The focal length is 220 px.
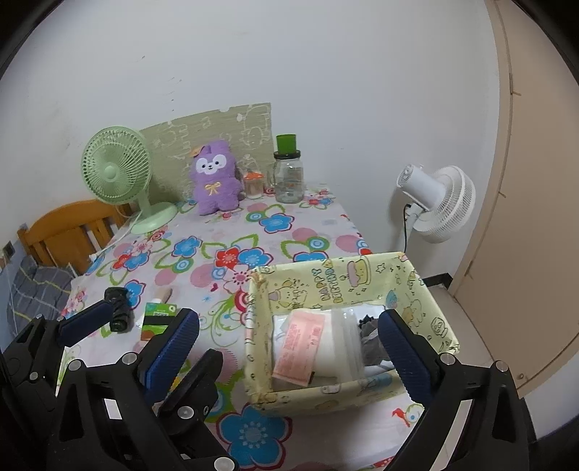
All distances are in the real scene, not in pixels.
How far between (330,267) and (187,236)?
401mm

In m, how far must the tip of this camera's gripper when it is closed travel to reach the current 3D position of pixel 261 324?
0.109

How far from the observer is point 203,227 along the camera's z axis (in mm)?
552

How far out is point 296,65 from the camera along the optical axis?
0.504 m

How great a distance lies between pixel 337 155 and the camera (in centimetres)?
69.5

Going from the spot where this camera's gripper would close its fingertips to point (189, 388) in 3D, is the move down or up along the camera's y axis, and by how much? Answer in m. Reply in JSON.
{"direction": "down", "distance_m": 0.025}

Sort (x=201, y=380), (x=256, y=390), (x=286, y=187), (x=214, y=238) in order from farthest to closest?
(x=286, y=187) → (x=214, y=238) → (x=256, y=390) → (x=201, y=380)

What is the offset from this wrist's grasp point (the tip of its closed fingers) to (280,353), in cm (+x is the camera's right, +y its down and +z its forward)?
(-0.9, 8.1, 10.2)

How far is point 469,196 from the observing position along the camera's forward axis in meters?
0.503

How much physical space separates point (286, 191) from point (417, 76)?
2.180 feet

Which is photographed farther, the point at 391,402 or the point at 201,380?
the point at 391,402

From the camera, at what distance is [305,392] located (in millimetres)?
142

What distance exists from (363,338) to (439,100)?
89.8 centimetres

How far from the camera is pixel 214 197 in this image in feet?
1.910

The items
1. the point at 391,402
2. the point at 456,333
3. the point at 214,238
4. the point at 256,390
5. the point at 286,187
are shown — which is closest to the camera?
the point at 256,390

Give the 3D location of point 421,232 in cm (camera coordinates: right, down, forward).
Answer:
(45.7, -5.4, 66.6)

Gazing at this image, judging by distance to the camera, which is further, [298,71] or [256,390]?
[298,71]

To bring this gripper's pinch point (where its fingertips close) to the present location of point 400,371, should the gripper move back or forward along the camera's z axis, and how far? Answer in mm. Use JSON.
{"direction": "back", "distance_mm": 51}

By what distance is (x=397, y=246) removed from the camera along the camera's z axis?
0.963 m

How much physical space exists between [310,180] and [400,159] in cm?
36.4

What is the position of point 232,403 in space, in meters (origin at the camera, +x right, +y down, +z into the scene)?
(-0.067, 0.187, 0.216)

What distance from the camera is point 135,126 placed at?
0.528m

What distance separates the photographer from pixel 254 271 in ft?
0.838

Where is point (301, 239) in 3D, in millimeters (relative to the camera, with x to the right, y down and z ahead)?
(30, -19, 477)

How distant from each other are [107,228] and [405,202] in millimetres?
1242

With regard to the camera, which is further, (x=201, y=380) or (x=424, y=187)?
(x=424, y=187)

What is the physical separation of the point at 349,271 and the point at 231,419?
23.4 cm
